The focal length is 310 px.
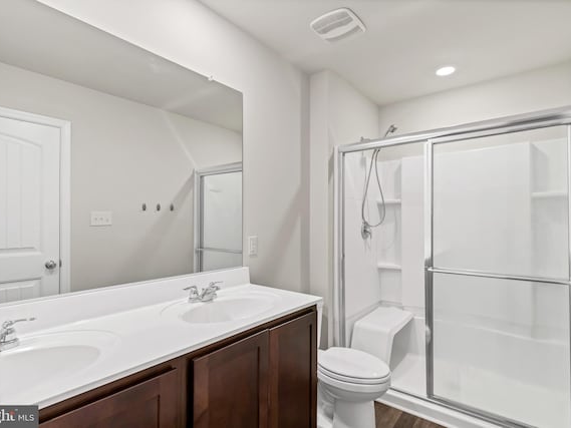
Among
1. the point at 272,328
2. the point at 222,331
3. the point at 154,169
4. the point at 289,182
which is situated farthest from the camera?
the point at 289,182

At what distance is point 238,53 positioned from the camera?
191 cm

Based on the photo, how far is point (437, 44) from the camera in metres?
2.07

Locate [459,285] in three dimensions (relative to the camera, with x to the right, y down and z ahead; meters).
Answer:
(1.16, 0.48, 2.09)

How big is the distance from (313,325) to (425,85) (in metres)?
2.30

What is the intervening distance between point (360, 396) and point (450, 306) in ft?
2.91

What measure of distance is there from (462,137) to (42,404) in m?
2.21

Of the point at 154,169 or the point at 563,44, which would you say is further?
the point at 563,44

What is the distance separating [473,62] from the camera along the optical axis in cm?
231

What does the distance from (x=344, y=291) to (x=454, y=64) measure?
191 cm

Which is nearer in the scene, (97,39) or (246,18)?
(97,39)

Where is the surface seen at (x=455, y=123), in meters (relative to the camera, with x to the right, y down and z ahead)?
(1.51, -0.80, 2.77)

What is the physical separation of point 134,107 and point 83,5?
41 cm

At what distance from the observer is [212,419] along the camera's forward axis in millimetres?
1044

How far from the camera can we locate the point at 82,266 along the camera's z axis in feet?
4.22

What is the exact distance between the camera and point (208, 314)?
4.95ft

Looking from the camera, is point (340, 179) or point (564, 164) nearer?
point (564, 164)

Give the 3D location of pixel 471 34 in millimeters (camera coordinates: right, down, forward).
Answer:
(1168, -1129, 1956)

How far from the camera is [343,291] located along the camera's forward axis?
96.2 inches

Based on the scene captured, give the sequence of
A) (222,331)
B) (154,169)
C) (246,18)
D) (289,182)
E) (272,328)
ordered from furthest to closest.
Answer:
(289,182) → (246,18) → (154,169) → (272,328) → (222,331)

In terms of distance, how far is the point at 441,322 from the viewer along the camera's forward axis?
2117mm

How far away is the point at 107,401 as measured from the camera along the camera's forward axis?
0.81m

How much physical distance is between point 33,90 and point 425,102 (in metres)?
2.93
